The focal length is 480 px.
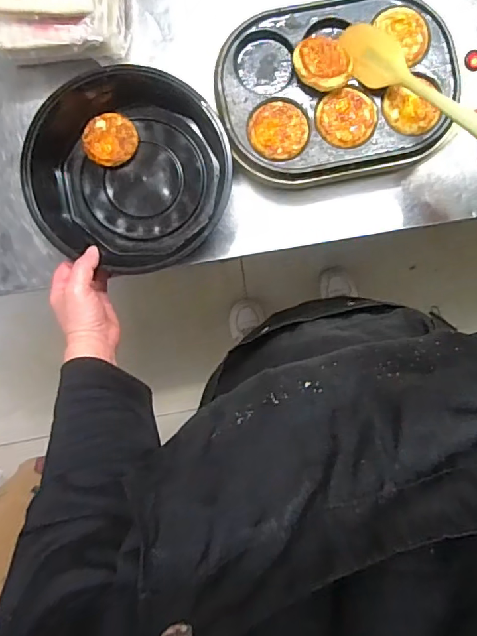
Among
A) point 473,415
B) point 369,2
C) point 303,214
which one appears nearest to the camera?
point 473,415

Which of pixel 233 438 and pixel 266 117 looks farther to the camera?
pixel 266 117

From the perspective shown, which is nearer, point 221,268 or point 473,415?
point 473,415

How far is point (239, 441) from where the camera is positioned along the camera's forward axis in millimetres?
290

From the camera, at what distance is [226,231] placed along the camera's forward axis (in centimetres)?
60.6

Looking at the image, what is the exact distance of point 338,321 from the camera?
0.464m

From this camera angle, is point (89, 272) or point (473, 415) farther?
point (89, 272)

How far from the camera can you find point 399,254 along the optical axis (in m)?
1.316

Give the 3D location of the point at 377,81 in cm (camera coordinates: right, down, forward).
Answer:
(15.3, -25.9, 48.0)

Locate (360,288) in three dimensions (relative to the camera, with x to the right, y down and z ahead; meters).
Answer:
(0.361, -0.094, 1.355)

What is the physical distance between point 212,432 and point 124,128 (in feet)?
1.356

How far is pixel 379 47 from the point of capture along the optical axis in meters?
0.466

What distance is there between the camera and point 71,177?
59.2cm

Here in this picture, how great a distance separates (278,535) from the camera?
0.235 meters

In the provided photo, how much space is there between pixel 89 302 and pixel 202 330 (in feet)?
2.920

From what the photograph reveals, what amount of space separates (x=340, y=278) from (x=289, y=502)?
3.600 ft

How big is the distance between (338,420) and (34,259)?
0.472m

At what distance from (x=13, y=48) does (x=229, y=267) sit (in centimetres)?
92.1

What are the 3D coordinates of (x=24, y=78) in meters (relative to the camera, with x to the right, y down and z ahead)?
(-0.261, -0.300, 0.590)

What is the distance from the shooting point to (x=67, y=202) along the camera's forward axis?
594 millimetres

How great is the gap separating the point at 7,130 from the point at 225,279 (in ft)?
2.789

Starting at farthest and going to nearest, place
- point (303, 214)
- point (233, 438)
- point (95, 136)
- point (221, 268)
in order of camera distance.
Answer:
point (221, 268), point (303, 214), point (95, 136), point (233, 438)

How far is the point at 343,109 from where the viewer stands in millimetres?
496
